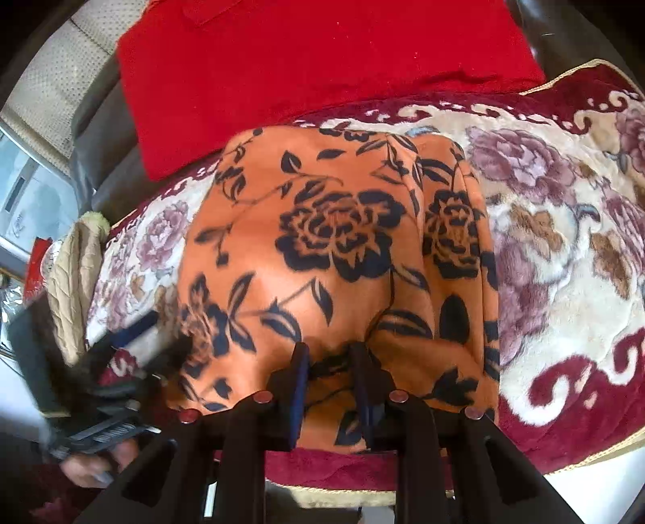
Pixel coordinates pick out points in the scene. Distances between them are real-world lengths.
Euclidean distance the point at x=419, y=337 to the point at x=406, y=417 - 2.3 in
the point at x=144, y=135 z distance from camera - 15.8 in
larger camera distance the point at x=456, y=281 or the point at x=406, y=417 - the point at x=456, y=281
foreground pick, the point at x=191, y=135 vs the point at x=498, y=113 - the point at x=498, y=113
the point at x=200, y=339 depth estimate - 5.8 in
